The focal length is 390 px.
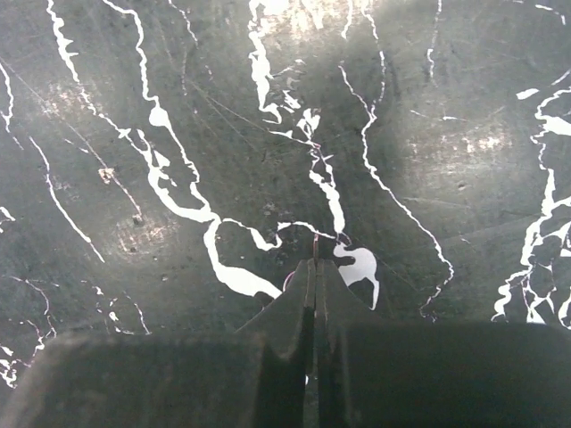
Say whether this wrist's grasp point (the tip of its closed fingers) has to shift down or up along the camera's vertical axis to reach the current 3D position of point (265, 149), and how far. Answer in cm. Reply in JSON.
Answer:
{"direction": "up", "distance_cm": 4.4}

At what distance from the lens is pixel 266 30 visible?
0.411 feet

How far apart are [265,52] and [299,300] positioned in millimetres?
81

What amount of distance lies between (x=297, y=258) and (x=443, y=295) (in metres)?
0.060

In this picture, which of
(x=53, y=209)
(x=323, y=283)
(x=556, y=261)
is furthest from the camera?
(x=53, y=209)

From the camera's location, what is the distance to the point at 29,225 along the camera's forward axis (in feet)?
0.549

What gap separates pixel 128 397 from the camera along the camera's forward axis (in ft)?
0.104

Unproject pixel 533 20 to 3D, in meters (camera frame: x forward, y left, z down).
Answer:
(0.110, -0.076, -0.059)

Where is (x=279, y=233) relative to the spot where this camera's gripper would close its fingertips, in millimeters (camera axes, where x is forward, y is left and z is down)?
(2, 15, -13)

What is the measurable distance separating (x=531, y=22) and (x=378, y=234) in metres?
0.084

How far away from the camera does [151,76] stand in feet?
0.449

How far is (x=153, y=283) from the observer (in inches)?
6.63

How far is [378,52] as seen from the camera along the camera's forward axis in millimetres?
122

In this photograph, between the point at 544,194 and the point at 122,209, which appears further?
the point at 122,209

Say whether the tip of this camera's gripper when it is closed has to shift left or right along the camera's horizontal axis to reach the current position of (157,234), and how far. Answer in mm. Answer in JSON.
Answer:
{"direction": "left", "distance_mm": 63}

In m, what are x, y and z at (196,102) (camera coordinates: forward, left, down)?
(0.137, 0.030, -0.039)

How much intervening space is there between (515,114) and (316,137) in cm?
6.7

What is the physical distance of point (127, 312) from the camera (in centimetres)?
17.6

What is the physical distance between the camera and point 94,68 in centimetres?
13.9

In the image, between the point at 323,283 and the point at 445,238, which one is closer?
the point at 323,283

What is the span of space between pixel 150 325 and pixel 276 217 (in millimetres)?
79

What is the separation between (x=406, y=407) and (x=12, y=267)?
195mm

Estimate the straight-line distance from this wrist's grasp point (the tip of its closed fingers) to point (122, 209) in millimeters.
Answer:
80

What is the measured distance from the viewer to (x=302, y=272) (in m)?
0.127

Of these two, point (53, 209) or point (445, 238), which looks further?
point (53, 209)

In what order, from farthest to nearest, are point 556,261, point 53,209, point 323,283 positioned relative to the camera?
point 53,209 → point 556,261 → point 323,283

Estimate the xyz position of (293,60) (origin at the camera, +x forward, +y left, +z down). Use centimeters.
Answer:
(12.7, -0.3, -5.0)
